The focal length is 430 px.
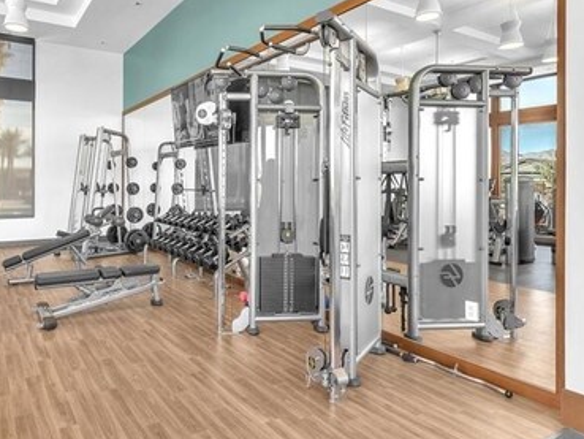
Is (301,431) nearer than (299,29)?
Yes

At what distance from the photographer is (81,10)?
659 cm

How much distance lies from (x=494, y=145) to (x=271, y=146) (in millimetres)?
1773

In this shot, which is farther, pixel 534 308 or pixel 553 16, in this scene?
pixel 534 308

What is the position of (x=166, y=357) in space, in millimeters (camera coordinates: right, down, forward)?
(-883, 957, 2920)

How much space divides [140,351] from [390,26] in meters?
3.19

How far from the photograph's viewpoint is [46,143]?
312 inches

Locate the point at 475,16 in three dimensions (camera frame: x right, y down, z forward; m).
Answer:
(1.30, -1.48, 3.39)

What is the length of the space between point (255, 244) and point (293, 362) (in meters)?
0.95

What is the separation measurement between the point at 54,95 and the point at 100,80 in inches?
40.6

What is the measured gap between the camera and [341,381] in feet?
8.17

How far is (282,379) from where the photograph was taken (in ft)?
8.90

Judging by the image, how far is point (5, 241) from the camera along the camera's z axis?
24.6 ft

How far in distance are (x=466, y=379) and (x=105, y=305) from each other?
122 inches

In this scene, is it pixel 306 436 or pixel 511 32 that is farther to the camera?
pixel 511 32

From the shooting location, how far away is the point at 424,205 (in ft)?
11.5

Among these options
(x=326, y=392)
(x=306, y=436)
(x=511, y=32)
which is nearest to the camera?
(x=306, y=436)

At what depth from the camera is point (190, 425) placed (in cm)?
210

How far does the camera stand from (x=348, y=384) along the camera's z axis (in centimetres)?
269

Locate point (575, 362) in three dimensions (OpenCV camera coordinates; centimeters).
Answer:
(134, 69, 238)

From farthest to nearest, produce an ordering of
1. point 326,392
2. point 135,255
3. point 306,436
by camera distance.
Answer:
1. point 135,255
2. point 326,392
3. point 306,436

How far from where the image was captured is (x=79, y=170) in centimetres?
768

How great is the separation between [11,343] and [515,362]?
139 inches
